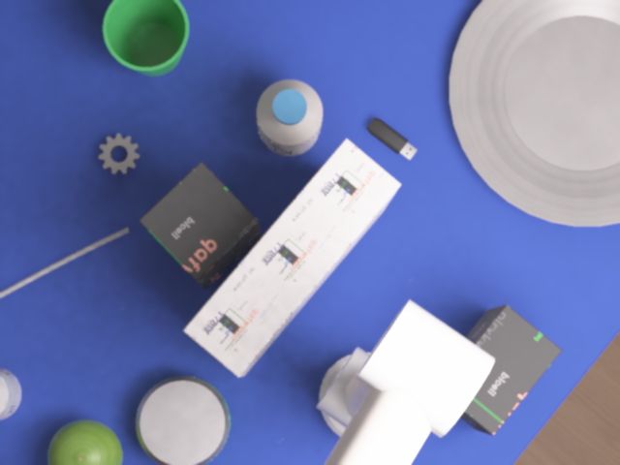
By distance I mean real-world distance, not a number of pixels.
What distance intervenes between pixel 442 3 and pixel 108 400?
48.4 centimetres

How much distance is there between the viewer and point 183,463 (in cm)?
177.6

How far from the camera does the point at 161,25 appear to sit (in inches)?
72.21

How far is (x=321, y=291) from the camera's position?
1.823 m

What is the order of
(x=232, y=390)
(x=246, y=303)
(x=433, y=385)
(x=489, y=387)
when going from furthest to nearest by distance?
1. (x=232, y=390)
2. (x=489, y=387)
3. (x=246, y=303)
4. (x=433, y=385)

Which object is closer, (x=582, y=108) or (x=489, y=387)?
(x=489, y=387)

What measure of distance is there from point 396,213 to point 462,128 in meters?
0.100

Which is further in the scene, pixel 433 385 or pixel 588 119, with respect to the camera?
pixel 588 119

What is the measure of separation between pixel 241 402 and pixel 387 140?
0.277 meters

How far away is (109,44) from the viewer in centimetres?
172.8

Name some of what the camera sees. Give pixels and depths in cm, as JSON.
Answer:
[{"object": "cup", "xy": [146, 34], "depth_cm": 183.3}, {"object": "bottle", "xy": [289, 117], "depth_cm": 170.3}]

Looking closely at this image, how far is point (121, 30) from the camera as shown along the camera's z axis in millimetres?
1791

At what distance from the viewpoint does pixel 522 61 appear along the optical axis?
6.027 ft

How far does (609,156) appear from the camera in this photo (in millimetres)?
1832

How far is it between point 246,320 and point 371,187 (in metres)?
0.144

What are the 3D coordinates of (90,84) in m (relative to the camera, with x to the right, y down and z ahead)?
(-0.205, -0.138, 1.833)

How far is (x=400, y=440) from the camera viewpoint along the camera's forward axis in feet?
4.215

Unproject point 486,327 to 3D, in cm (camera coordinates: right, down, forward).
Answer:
(15.1, 8.2, 167.8)
